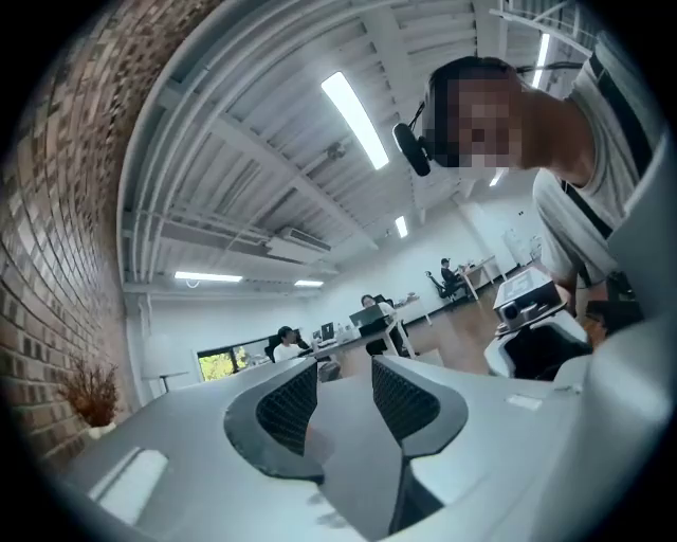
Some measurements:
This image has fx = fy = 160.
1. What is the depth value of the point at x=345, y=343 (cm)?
about 132.5 centimetres
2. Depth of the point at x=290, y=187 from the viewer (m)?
about 1.888 metres
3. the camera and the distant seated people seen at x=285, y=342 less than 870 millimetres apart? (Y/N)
N
